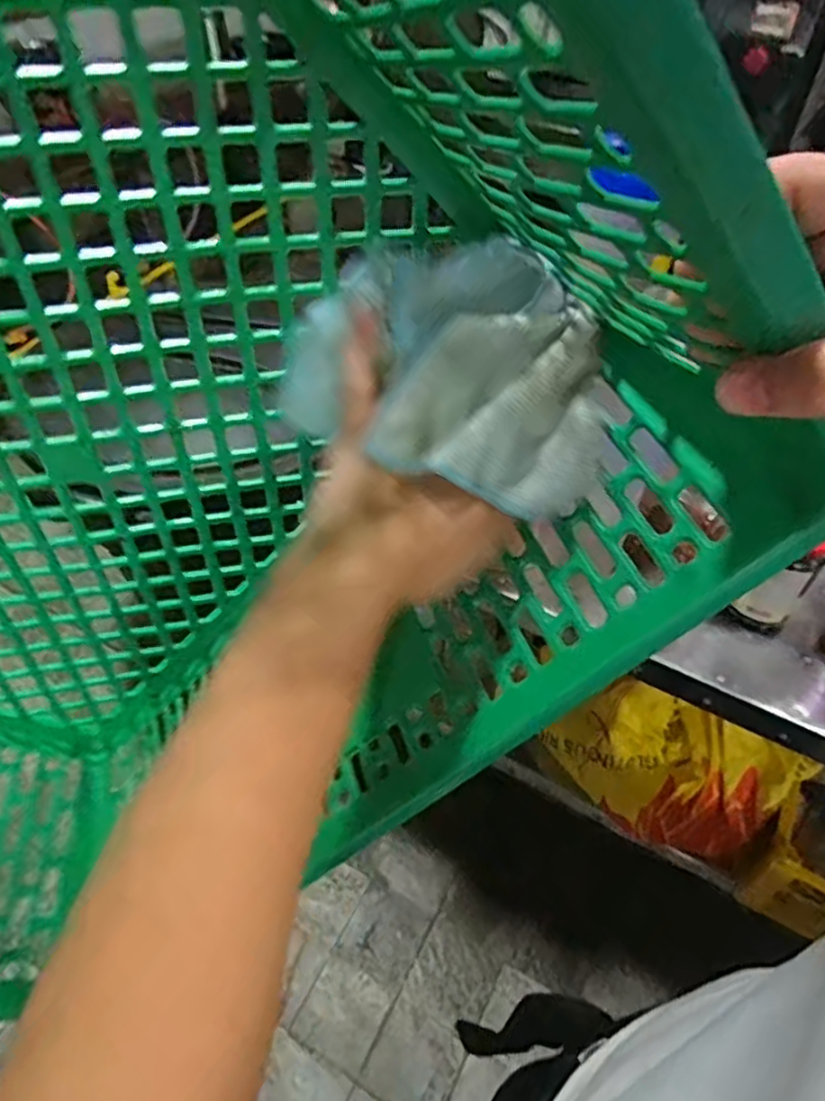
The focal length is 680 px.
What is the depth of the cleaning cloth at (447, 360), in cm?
29.9
